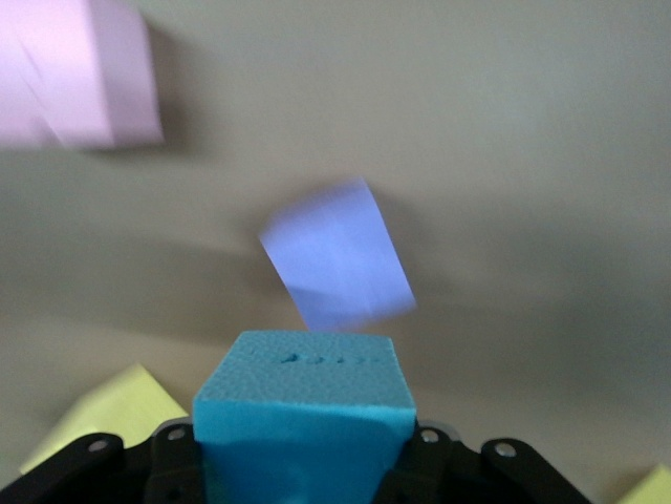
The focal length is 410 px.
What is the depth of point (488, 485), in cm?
10.2
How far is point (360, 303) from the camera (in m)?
0.205
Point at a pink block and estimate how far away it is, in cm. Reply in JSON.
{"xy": [78, 86], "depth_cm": 17.3}
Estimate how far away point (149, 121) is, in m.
0.224
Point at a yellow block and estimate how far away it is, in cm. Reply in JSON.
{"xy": [129, 404], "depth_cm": 26.3}
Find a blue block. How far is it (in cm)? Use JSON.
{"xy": [304, 415], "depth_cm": 10.7}
